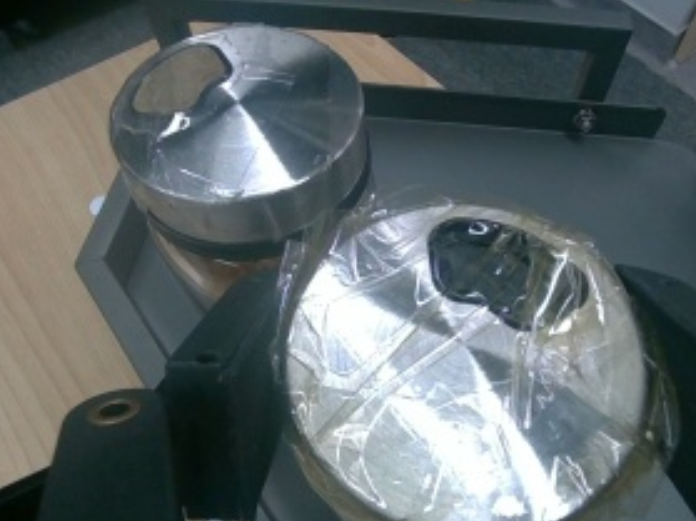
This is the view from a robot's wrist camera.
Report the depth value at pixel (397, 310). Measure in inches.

around 3.3 inches

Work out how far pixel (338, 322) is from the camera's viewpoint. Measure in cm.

around 8.3 centimetres

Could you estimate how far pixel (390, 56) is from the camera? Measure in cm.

around 56.3 centimetres

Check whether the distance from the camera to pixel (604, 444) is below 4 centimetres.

nope

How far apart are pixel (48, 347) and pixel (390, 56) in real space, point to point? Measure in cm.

around 40.6 centimetres

